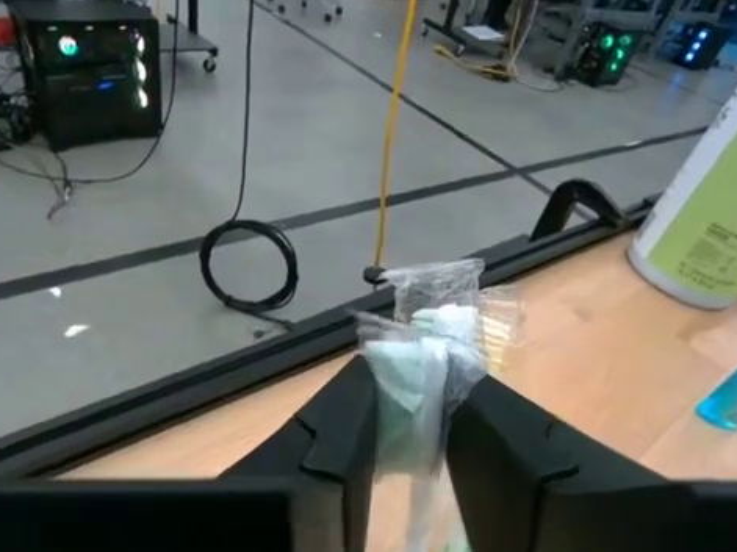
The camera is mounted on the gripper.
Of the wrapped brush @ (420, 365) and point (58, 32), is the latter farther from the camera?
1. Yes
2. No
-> 1
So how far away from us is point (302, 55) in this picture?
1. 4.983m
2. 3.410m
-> 2
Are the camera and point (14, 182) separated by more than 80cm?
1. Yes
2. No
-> 1
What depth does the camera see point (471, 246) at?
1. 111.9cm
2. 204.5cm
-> 2
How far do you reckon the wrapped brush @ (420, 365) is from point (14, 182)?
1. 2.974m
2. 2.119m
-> 2
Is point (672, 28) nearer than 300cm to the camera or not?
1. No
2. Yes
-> 1
